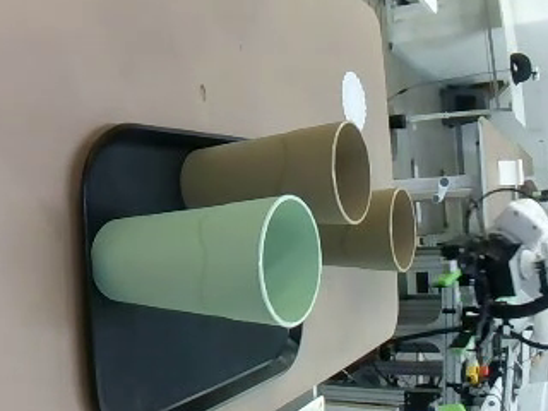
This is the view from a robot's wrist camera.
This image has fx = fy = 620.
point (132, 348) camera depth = 49.4 centimeters
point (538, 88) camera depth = 486.5 centimeters
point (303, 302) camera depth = 42.8 centimeters
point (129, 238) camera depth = 44.3 centimeters
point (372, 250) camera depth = 60.1 centimeters
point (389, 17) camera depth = 408.1 centimeters
